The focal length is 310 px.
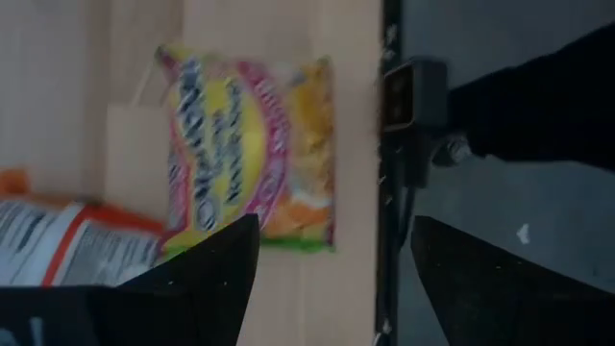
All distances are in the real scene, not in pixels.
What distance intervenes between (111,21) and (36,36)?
0.044 metres

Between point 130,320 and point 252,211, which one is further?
point 252,211

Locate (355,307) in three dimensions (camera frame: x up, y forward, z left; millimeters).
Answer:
(-104, 246, -36)

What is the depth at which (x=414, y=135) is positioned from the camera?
0.208 meters

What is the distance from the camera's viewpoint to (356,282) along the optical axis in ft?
0.808

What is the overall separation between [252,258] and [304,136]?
0.108m

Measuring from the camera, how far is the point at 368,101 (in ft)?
0.813

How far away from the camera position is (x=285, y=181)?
0.607ft

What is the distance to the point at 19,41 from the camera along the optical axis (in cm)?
19.1

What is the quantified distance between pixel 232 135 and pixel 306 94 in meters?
0.058

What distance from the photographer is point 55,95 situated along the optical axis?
196mm

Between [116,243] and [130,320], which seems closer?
[130,320]

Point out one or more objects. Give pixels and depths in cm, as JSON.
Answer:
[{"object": "red packet", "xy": [71, 239], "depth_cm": 17.1}]

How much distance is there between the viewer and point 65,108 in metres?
0.197

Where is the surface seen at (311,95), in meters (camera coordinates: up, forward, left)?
(0.052, 0.202, -0.001)

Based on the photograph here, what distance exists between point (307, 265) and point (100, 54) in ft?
0.667

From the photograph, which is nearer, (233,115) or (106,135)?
(233,115)

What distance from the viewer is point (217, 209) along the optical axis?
0.167 m
